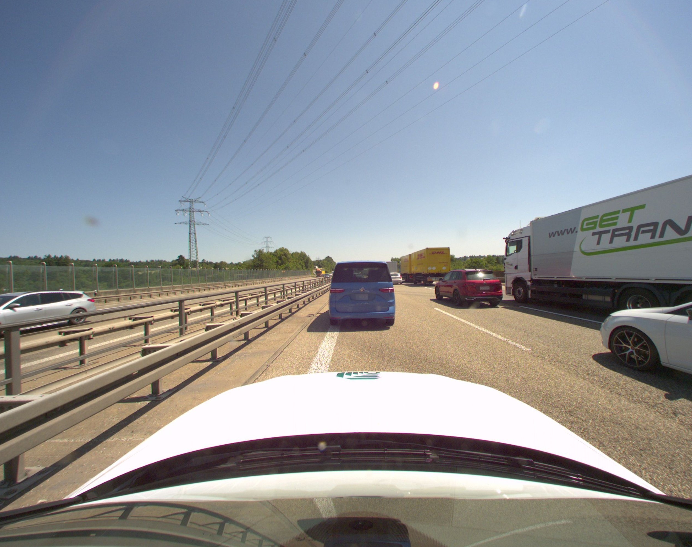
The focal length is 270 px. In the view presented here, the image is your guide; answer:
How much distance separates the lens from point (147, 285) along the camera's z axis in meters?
31.5

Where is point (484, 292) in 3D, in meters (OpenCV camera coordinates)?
(5.70, 0.77, 10.72)

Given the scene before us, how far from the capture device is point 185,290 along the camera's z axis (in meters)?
36.1

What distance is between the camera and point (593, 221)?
8411 mm

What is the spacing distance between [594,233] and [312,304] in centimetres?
1095

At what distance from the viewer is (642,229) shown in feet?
22.6

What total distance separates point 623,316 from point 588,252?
585 cm

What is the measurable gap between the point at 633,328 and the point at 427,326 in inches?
164

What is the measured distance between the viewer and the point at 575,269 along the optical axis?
9.06m

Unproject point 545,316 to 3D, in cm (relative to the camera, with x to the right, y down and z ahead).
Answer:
(653, 139, 852)

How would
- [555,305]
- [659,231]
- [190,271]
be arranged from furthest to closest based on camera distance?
[190,271]
[555,305]
[659,231]

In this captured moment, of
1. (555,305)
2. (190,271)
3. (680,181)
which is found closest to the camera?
(680,181)

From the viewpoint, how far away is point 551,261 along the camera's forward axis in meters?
10.2

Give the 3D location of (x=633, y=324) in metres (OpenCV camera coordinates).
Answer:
(4.36, 0.76, 3.90)

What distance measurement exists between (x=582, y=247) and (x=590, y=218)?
3.15 ft

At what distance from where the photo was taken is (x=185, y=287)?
125 ft

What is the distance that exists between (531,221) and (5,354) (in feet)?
48.7

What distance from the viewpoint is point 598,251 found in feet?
27.1

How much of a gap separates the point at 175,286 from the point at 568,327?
4084 centimetres

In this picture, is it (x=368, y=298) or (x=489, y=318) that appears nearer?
(x=368, y=298)

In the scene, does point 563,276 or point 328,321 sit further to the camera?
point 563,276

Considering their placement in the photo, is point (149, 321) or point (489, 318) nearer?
point (149, 321)

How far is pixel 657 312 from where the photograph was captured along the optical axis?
3.68 metres
